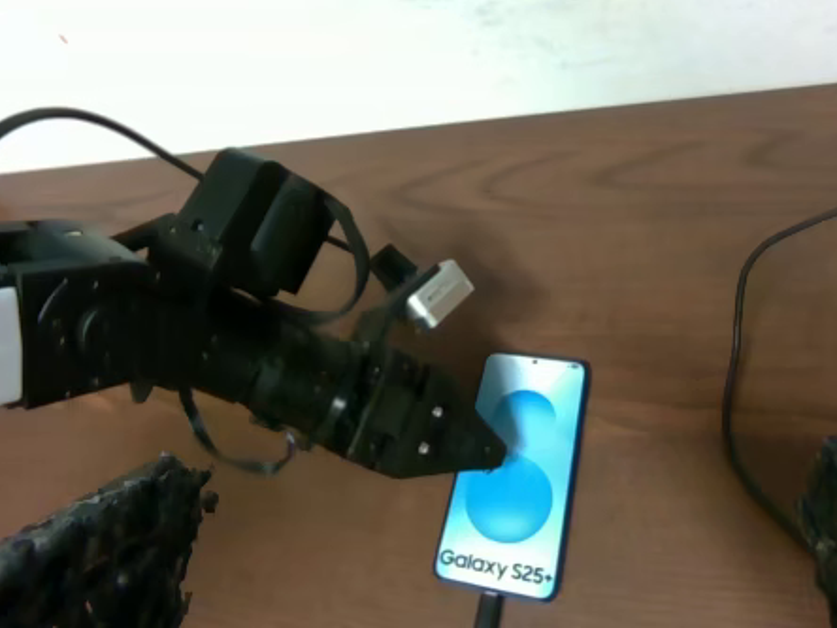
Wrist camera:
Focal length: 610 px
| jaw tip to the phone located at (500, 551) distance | 30.3 cm |
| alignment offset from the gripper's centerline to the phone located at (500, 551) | right 0.9 cm / down 22.9 cm |
